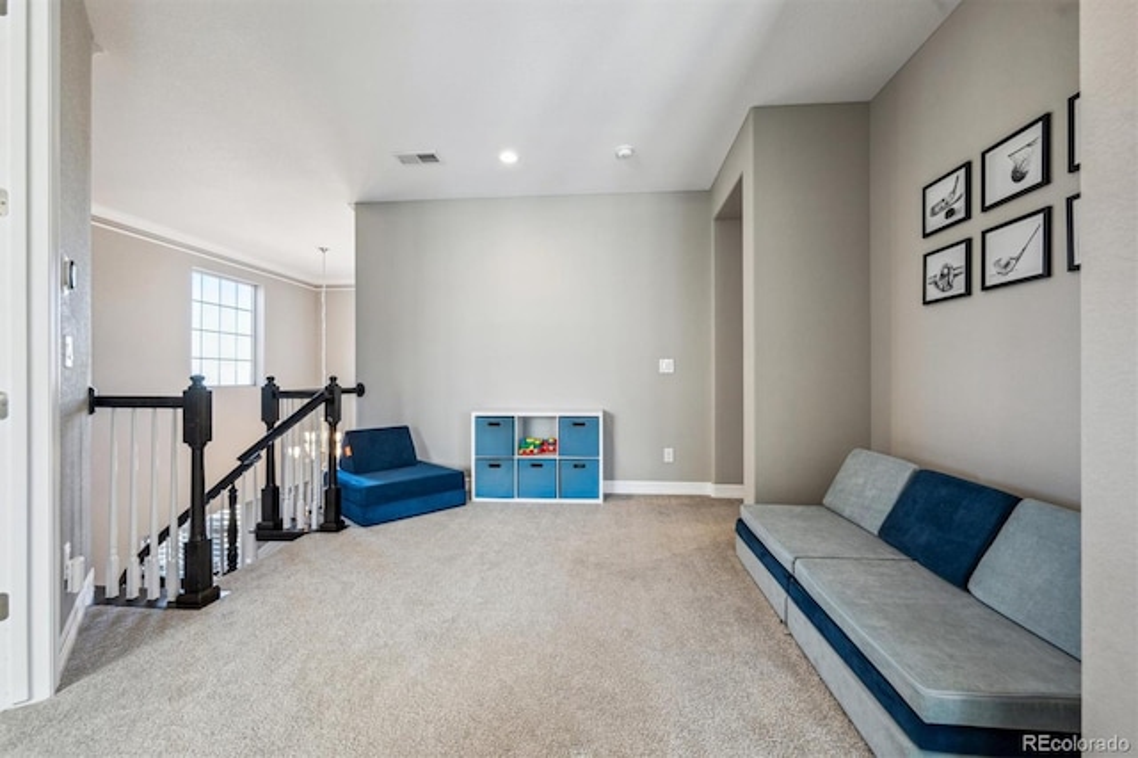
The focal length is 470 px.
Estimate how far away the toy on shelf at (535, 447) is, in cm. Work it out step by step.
Opposite edges: (518, 446), (557, 446)
Real size ≈ 33.9 cm
Apparent size = 557 - 518 = 39 px
Depth = focal length × real size / apparent size = 470 × 33.9 / 39 = 408.5 cm
